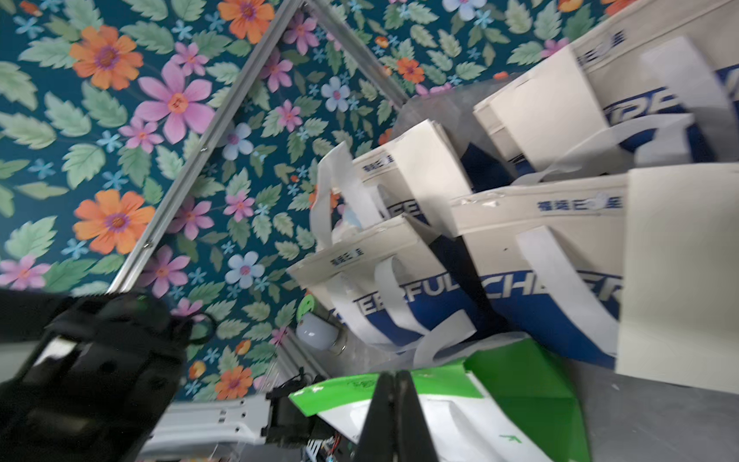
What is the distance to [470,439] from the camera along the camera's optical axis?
0.23m

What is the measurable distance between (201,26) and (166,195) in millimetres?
332

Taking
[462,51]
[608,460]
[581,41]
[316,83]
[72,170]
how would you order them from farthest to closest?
[316,83] → [462,51] → [72,170] → [608,460] → [581,41]

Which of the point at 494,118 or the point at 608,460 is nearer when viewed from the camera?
the point at 494,118

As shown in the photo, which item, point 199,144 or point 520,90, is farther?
point 199,144

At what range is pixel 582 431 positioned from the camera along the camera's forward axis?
301mm

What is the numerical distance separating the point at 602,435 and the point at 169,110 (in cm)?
84.4

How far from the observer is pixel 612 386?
31.8cm

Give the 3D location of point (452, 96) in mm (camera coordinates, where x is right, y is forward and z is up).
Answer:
(220, 741, 329)

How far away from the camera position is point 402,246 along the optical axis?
0.993 feet

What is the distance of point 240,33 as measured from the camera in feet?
2.14

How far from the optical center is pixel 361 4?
0.68 metres

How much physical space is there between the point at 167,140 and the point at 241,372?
1.828ft

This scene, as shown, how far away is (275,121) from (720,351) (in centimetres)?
78.3

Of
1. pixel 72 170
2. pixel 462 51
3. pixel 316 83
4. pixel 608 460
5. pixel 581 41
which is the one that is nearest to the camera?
pixel 581 41

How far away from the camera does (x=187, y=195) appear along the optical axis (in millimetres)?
656

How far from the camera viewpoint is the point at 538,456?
0.755ft

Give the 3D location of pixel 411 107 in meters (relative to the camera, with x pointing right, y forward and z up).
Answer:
(0.129, 0.856, 0.346)

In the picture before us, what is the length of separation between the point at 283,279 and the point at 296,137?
0.36m

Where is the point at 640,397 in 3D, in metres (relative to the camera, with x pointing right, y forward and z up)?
(0.290, 0.298, -0.167)

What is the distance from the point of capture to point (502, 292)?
28.4 centimetres

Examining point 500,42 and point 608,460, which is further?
point 500,42

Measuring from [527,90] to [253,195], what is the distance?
645 millimetres
